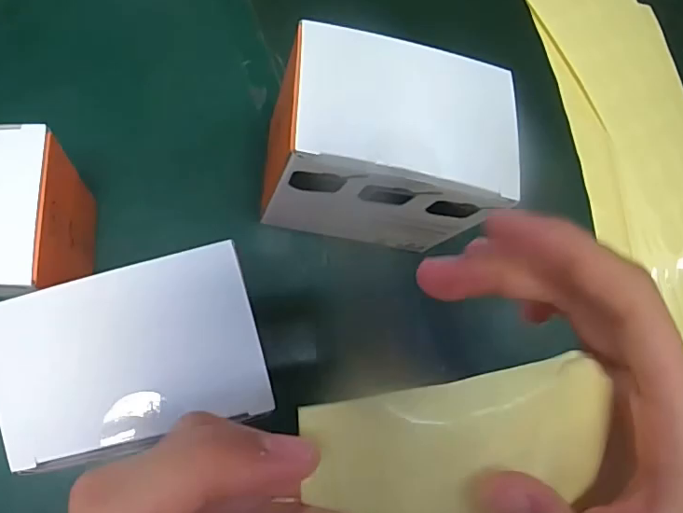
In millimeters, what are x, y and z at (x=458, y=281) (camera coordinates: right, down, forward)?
(34, 6, 161)

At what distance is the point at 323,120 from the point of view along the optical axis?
8.37 inches

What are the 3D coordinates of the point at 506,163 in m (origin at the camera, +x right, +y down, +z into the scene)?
(0.072, -0.039, 0.235)

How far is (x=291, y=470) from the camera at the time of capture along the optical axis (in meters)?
0.099

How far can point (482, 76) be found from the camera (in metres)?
0.239

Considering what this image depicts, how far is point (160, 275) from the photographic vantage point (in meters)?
0.188

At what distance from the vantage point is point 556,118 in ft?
1.287

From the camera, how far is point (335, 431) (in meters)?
0.116

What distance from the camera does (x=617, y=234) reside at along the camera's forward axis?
0.385 m

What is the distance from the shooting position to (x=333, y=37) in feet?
0.729

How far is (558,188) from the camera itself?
0.385 m
